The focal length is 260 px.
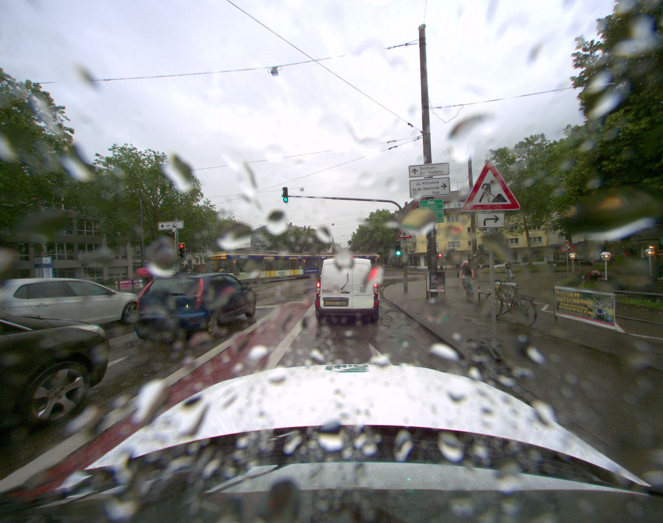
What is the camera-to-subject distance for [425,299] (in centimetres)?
1168

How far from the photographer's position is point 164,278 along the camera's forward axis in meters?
5.68

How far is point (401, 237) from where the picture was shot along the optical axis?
1466cm

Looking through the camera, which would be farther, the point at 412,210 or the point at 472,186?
the point at 412,210

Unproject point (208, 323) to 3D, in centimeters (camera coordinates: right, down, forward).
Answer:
(-263, 132, 581)

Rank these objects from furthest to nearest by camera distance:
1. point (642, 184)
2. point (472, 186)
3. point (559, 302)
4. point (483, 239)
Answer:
point (483, 239), point (642, 184), point (559, 302), point (472, 186)

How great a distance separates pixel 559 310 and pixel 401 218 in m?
7.38

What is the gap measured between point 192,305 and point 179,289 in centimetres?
45

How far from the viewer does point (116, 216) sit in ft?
126

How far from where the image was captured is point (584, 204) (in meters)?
20.5

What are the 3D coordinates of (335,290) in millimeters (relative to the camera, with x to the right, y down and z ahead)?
(125, 756, 6972)

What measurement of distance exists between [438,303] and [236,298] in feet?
27.5

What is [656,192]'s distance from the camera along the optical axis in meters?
11.5

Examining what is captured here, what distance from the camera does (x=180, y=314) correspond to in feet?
18.5

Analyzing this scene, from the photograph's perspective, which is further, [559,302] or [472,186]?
[559,302]

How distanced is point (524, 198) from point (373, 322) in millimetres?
30442

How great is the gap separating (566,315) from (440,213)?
22.7ft

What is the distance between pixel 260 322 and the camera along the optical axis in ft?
24.9

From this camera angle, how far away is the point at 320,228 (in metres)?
7.00

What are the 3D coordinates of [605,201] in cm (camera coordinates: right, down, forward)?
(1610, -350, 1480)

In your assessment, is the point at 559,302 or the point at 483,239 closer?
the point at 559,302

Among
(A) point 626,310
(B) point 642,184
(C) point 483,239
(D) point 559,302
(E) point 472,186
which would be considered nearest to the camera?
(E) point 472,186

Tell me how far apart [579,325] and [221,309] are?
919 centimetres
